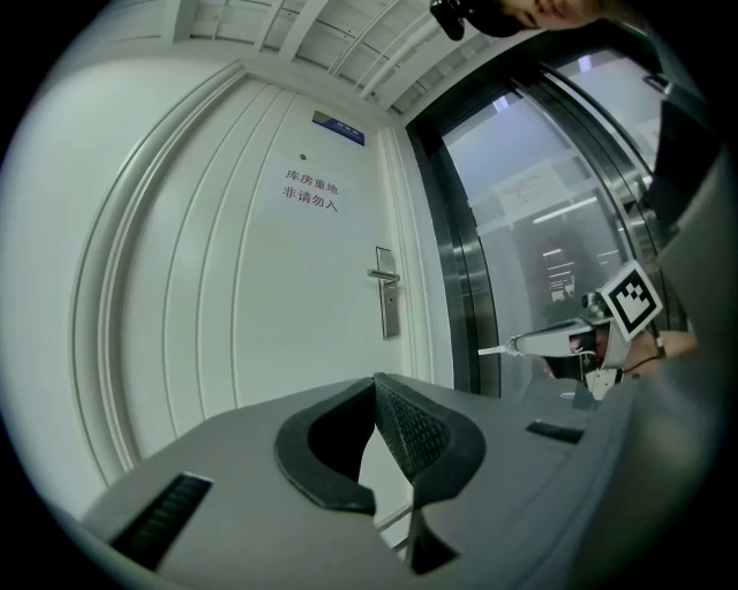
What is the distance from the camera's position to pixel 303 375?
1.303 ft

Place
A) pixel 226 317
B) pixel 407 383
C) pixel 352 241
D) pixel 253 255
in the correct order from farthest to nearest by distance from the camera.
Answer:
pixel 352 241
pixel 253 255
pixel 226 317
pixel 407 383

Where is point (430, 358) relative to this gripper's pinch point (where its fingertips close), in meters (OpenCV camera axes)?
(0.216, 0.196, 0.502)

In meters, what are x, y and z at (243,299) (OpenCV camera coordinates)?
(-0.298, 0.014, 0.353)

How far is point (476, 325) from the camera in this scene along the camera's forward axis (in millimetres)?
786

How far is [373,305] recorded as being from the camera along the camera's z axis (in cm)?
57.4

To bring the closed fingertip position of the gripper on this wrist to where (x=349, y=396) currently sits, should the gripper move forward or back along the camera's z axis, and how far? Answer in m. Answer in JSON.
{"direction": "back", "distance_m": 0.030}

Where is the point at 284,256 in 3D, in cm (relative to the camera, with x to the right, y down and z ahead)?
(-23.3, -9.9, 43.2)

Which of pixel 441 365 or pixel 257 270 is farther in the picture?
pixel 441 365

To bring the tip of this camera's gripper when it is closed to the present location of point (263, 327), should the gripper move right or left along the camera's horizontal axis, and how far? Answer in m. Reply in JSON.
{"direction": "left", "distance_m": 0.263}

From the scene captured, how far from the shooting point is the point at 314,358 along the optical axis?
423 mm

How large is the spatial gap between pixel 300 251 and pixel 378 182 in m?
0.55

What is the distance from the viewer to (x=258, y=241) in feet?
1.30

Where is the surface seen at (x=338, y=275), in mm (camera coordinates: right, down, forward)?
(-100, -52, 519)

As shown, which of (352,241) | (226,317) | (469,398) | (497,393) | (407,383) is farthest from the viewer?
(497,393)

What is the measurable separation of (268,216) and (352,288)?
0.33 meters

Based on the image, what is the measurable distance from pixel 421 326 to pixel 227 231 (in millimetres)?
678

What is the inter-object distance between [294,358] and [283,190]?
1.617 ft

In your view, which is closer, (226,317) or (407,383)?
(407,383)

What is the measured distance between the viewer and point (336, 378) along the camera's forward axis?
1.453 ft

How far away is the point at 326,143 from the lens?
0.60 meters

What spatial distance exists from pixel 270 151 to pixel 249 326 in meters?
0.58

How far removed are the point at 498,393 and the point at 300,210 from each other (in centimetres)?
112.1

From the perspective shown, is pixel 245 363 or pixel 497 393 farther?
pixel 497 393

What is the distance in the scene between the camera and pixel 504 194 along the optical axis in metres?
0.69

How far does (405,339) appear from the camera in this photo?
60.8cm

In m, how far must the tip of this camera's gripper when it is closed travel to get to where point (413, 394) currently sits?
0.03
